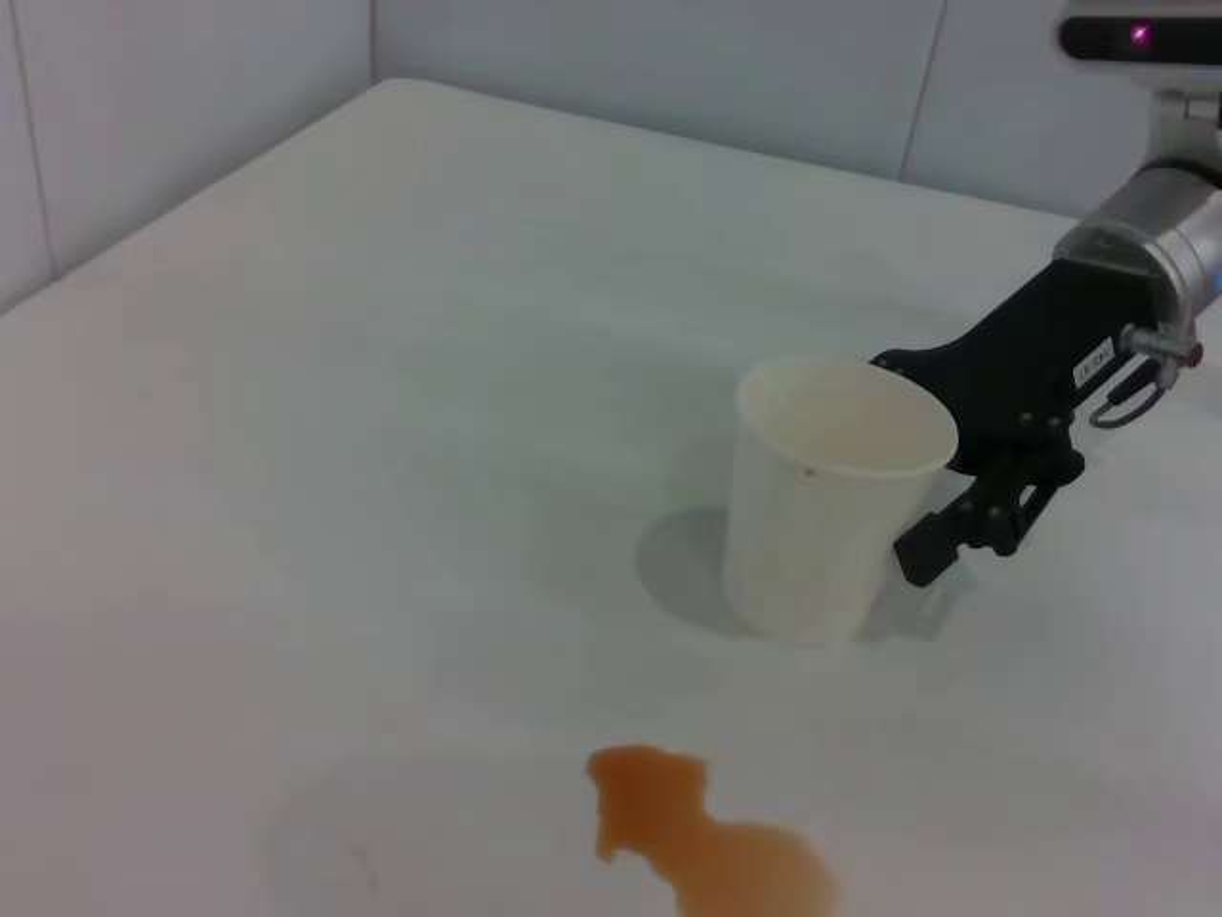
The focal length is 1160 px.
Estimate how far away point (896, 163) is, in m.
0.813
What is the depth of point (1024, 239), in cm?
75.6
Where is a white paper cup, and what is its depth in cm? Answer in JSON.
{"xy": [846, 444], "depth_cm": 40.4}
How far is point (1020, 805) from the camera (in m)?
0.359
